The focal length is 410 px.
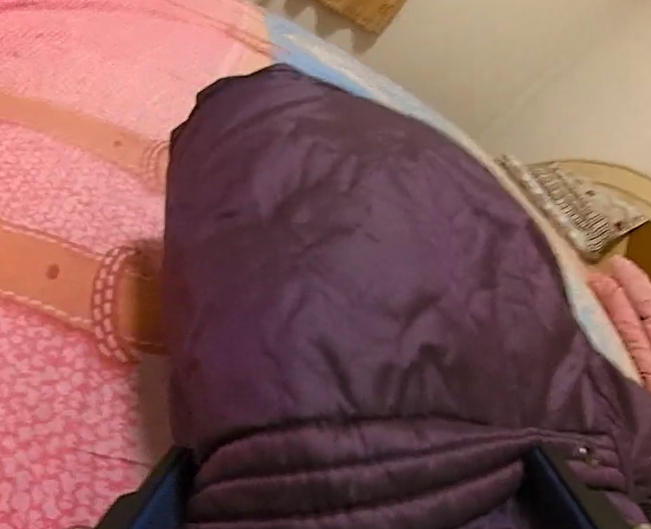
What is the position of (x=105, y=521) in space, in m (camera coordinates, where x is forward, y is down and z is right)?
(0.062, 0.049, -0.047)

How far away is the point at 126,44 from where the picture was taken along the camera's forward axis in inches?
11.32

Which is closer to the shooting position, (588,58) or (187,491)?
(187,491)

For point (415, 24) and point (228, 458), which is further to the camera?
point (415, 24)

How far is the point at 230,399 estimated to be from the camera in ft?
0.260

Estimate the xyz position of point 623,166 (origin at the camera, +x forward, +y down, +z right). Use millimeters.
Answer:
(1358, -480, 1229)

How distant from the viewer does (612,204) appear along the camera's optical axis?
1298 mm

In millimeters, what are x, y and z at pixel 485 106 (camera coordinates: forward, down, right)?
(2049, -921, 864)

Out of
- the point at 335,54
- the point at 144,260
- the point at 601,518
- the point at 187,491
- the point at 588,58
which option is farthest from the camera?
the point at 588,58

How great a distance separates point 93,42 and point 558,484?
15.53 inches

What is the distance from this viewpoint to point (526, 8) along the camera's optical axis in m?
1.662

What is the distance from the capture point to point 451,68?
6.263 ft

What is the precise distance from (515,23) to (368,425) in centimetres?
233.7

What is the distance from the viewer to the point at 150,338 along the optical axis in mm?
123

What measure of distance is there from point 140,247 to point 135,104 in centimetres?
12.9

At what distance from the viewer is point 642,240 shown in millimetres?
1189

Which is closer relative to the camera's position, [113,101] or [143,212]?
[143,212]

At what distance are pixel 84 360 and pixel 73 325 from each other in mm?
13

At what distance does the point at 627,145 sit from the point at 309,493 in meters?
1.938

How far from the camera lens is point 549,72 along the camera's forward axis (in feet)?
6.206

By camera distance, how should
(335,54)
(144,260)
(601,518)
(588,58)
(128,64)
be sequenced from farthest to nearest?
1. (588,58)
2. (335,54)
3. (128,64)
4. (144,260)
5. (601,518)

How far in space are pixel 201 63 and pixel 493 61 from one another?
2.052 metres

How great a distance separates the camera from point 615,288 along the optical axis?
0.892 m
